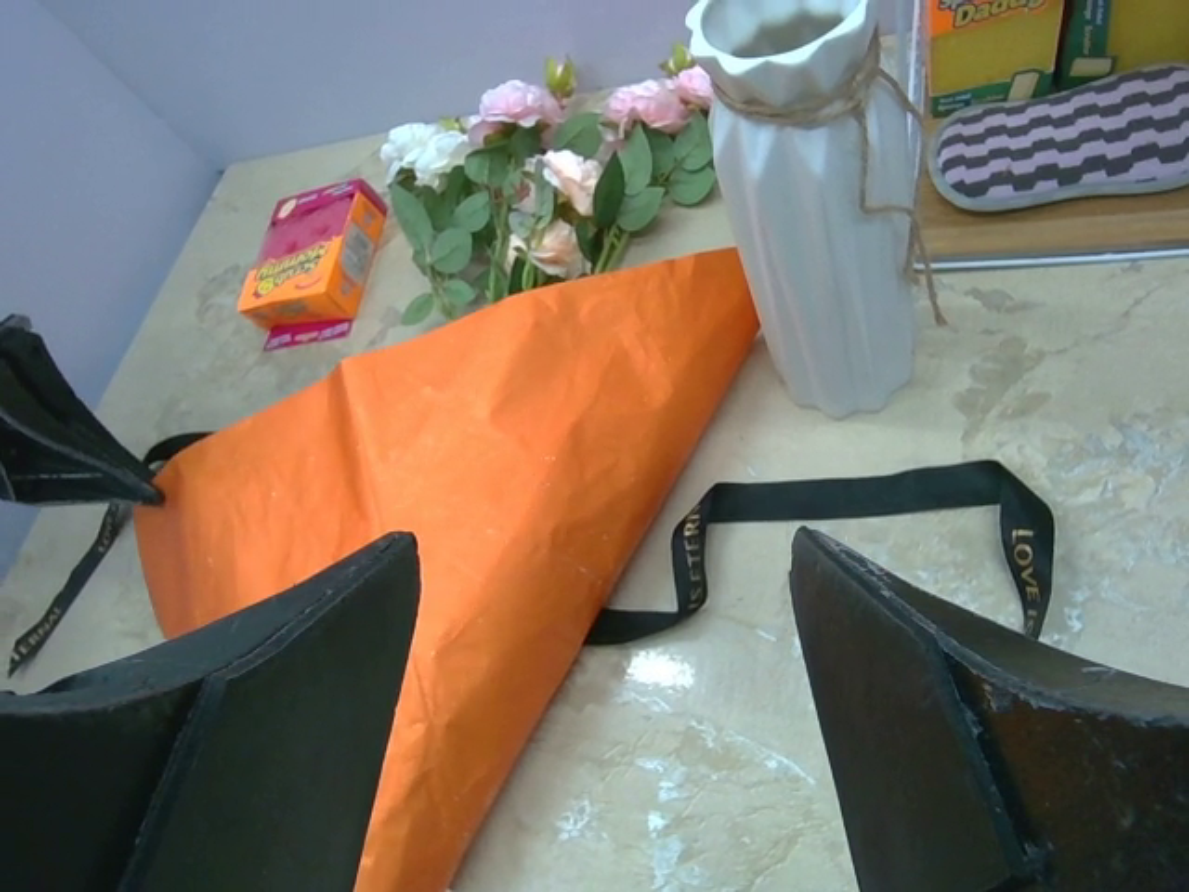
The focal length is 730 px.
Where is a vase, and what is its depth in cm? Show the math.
Location: (823, 259)
Endpoints: (730, 217), (915, 179)
Apparent size = sqrt((915 - 730)**2 + (217 - 179)**2) = 189 px
Physical size ~ 7.8 cm
Depth = focal length * physical size / apparent size = 730 * 7.8 / 189 = 30.1 cm
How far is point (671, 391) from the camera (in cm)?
41.2
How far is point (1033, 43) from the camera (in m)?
0.433
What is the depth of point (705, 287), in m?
0.416
